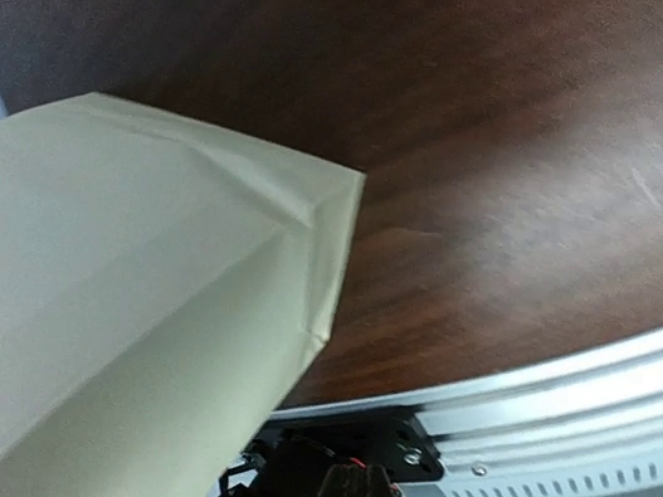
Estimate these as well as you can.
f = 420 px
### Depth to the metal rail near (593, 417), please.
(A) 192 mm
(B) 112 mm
A

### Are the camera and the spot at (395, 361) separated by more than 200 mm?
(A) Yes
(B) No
A

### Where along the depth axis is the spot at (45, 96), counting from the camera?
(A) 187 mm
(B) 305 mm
B

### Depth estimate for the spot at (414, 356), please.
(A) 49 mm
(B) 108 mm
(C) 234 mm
C

